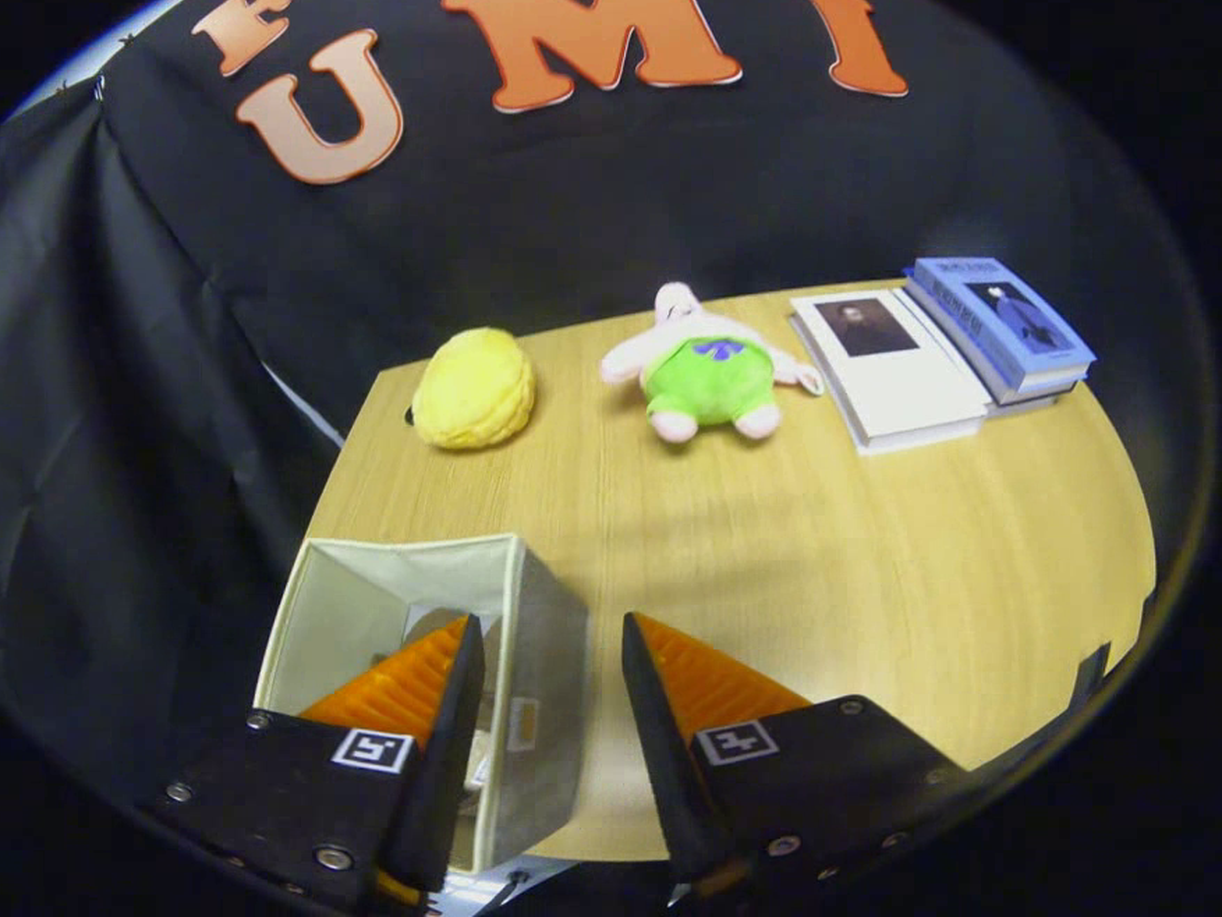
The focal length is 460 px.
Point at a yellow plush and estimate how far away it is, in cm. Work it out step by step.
Location: (475, 389)
Edge pixels: (417, 388), (534, 388)
Size in the image = 534 - 417 = 117 px
Physical size ≈ 14.0 cm
Distance = focal length * physical size / size in the image = 460 * 14.0 / 117 = 55.0 cm
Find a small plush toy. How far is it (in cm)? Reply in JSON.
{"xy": [698, 357], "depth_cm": 41.7}
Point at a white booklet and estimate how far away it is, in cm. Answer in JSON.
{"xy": [909, 396], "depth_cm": 37.2}
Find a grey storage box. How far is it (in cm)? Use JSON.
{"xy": [371, 594], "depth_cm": 36.8}
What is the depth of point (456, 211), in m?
0.62
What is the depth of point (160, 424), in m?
0.64
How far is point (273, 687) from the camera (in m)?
0.23
